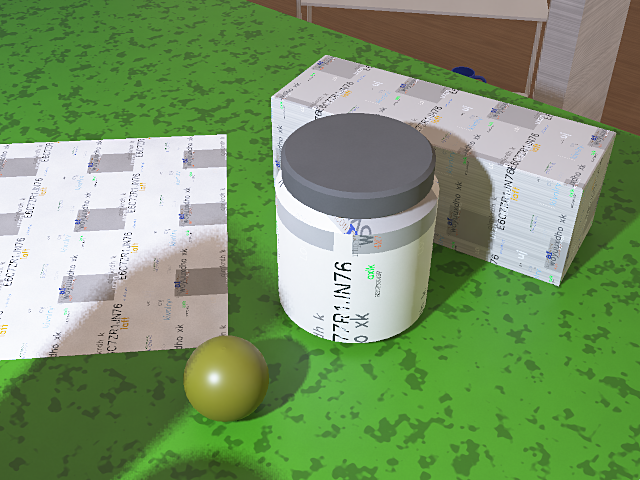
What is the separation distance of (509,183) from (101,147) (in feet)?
0.95

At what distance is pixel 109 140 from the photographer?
1.914ft

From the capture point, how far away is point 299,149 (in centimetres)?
39.7

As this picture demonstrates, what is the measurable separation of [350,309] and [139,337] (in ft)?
0.37

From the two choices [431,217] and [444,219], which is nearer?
[431,217]

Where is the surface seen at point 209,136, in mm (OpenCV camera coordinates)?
(-79, -74, 588)

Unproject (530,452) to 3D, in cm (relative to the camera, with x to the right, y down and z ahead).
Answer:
(9.6, 9.7, 37.7)

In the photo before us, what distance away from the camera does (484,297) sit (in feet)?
1.50

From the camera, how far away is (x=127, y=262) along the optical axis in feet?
1.57

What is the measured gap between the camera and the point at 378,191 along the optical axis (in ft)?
1.21

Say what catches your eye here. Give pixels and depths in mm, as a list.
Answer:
- ball [226, 378]: 365 mm
- jar [355, 226]: 378 mm

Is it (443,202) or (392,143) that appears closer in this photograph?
(392,143)

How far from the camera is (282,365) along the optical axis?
16.44 inches

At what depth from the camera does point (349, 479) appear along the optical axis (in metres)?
0.36

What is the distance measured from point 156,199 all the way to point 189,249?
0.06 m

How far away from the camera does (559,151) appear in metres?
0.45

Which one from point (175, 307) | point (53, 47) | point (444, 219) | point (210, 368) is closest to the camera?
point (210, 368)

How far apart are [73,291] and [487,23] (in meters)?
2.56
